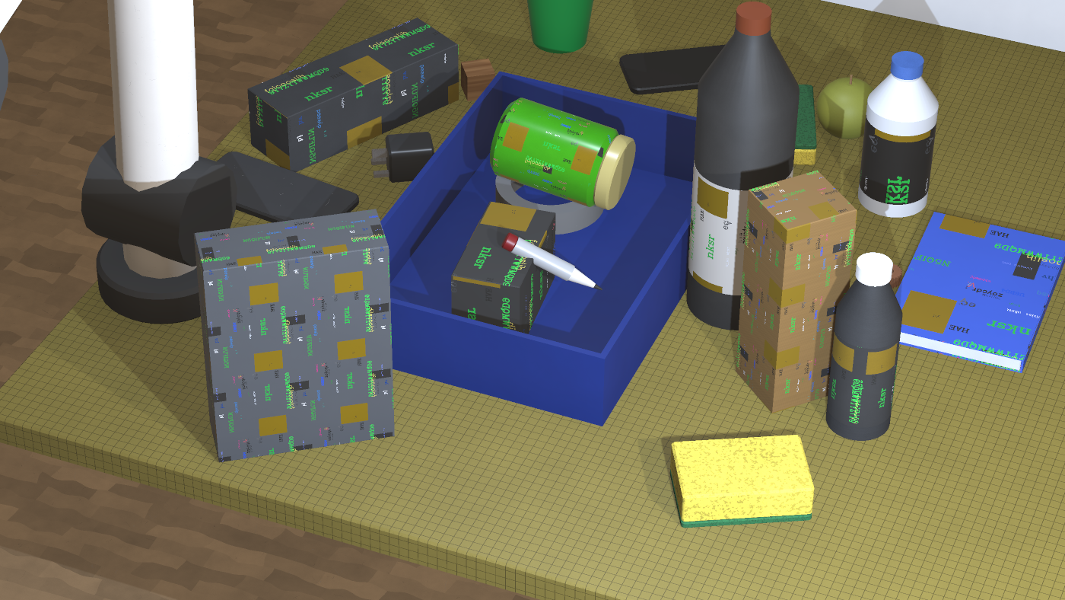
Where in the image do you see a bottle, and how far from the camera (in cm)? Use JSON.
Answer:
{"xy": [865, 352], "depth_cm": 223.4}

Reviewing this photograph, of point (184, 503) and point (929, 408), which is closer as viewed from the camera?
point (929, 408)

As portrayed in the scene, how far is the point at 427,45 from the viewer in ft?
8.751

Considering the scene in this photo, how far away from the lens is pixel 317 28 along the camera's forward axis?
4551 millimetres

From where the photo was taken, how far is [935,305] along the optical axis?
242.2 centimetres

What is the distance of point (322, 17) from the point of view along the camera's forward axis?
4580mm

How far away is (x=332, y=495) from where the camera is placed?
2.232m

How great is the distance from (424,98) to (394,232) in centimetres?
27.7

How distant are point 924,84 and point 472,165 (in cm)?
44.3

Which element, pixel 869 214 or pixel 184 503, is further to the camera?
pixel 184 503

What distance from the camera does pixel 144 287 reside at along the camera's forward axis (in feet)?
7.874

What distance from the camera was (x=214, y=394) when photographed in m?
2.218

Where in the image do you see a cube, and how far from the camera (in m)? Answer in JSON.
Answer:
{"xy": [475, 78], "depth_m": 2.695}

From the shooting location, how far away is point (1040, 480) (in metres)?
2.254

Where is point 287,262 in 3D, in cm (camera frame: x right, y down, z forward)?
(-19.9, -3.1, 215.4)

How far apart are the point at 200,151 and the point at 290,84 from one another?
5.479 ft

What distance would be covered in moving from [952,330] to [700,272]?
232 millimetres

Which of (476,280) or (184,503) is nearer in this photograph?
(476,280)

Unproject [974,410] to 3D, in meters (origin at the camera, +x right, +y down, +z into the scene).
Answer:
(0.387, 0.096, 2.328)
